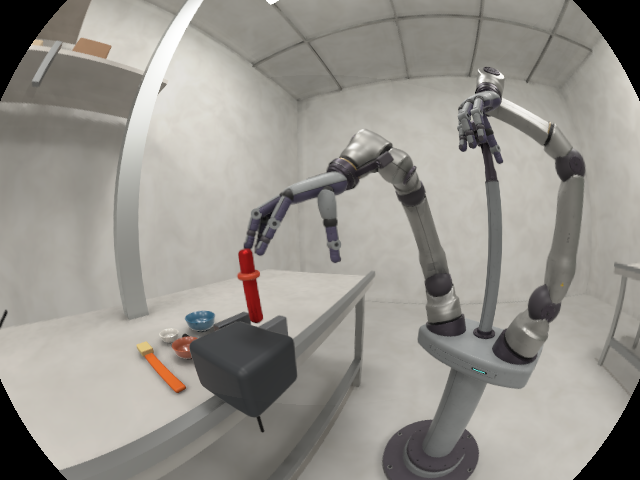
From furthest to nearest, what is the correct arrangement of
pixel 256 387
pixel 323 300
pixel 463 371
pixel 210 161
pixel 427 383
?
pixel 210 161 > pixel 427 383 > pixel 323 300 > pixel 463 371 > pixel 256 387

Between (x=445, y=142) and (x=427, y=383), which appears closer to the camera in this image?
(x=427, y=383)

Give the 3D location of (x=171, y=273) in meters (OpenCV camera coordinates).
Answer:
(-1.428, 0.322, 1.655)

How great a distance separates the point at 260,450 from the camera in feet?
2.347

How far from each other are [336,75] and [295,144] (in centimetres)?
154.5

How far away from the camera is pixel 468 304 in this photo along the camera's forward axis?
2603 mm

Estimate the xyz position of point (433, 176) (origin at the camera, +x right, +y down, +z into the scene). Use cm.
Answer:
(173.8, -97.2, 279.8)

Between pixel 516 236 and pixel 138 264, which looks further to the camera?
pixel 516 236

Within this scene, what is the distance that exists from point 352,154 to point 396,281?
3.127 metres

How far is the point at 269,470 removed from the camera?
580 mm

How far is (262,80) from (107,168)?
2.792 metres

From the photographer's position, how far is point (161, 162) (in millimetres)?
1509

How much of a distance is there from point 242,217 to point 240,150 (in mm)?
903

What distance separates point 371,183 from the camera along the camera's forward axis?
10.611 ft

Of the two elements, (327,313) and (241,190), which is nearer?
(327,313)

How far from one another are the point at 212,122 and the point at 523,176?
451.1 cm

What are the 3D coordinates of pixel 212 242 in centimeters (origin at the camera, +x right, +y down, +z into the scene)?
(-120.0, 2.8, 213.9)

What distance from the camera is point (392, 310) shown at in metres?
2.847

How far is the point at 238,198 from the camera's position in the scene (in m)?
2.500

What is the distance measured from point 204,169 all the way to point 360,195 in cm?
235.1

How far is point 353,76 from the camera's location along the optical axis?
2.918 meters

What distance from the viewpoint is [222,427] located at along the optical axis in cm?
24.9

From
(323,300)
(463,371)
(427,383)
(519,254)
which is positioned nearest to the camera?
(463,371)
